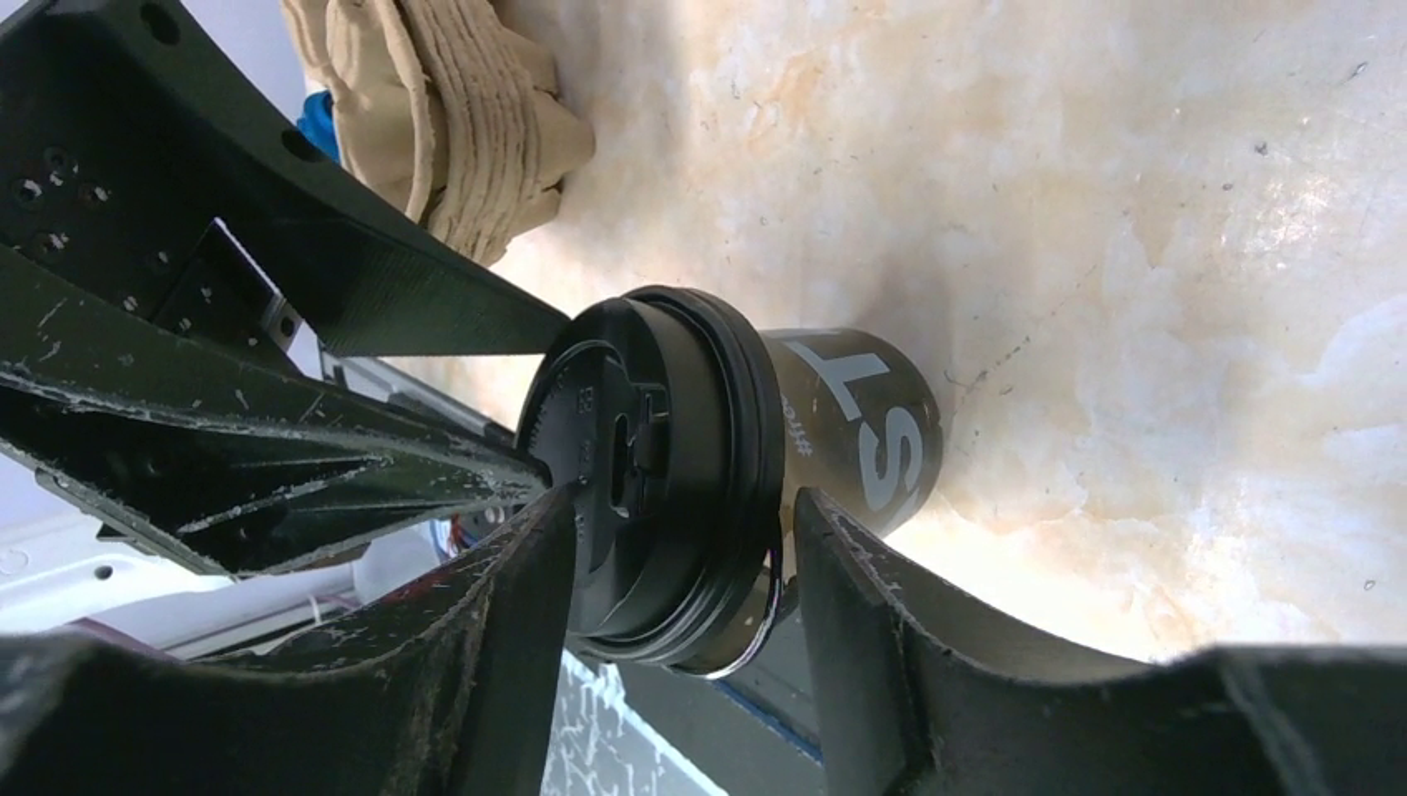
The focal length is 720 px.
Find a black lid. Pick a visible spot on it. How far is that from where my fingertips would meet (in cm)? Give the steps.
Where the fingertips would meet: at (684, 502), depth ≈ 14.9 cm
Black lid: at (652, 410), depth ≈ 14.8 cm
Ahead = object depth − fingertip depth = 14.8 − 14.9 = -0.1 cm
Right of the fingertips ≈ -0.7 cm
Down from the fingertips ≈ -1.9 cm
Distance = √(ahead² + right² + down²) = √((-0.1)² + (-0.7)² + (-1.9)²) = 2.0 cm
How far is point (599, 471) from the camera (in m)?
0.162
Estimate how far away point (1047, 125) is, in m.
0.178
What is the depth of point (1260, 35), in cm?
14.5
